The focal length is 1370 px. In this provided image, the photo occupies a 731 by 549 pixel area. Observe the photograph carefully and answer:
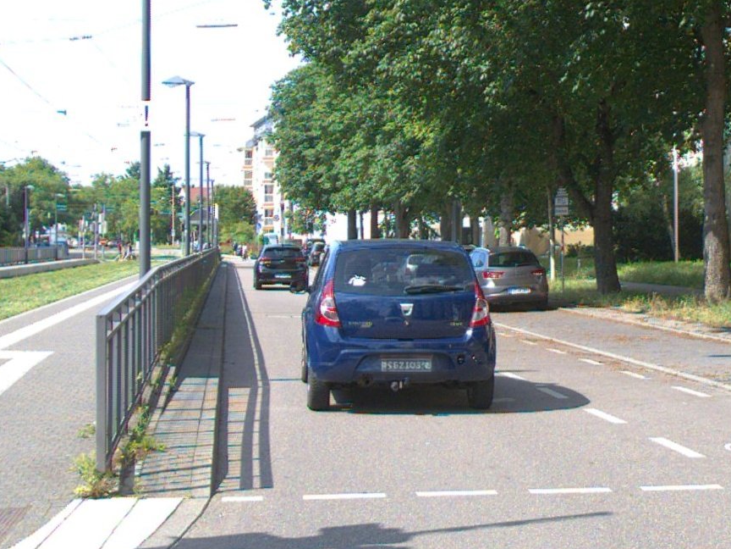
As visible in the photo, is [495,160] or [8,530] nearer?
[8,530]

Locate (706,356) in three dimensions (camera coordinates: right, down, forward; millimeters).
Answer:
(4580, 1053, 18031)

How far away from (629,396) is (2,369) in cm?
609

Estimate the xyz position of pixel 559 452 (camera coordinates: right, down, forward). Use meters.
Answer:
(1.39, 1.21, 9.70)

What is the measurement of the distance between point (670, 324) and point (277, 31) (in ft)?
45.4

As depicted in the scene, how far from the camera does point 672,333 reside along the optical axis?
2243 cm

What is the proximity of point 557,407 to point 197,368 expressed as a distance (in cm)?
444

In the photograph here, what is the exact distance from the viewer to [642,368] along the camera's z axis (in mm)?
16711

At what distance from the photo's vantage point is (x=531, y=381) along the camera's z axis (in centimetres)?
1503

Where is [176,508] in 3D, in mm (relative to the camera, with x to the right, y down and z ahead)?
(-1028, 1223, 7724)

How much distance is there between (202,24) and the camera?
44911mm

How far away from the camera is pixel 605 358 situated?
60.3 ft

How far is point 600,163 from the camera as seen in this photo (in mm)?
35754

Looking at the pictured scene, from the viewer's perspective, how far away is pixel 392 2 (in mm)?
30798

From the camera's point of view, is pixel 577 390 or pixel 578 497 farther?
pixel 577 390

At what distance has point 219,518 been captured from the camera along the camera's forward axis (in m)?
7.46

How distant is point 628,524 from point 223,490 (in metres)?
2.50

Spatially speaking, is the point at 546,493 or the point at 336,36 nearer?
the point at 546,493

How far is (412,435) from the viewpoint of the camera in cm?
1090

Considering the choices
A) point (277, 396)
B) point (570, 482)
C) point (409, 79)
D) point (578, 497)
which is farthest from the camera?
point (409, 79)

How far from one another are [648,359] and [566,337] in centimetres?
465

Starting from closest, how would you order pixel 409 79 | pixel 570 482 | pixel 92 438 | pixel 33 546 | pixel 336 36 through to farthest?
pixel 33 546 < pixel 570 482 < pixel 92 438 < pixel 409 79 < pixel 336 36

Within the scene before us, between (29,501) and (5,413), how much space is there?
129 inches
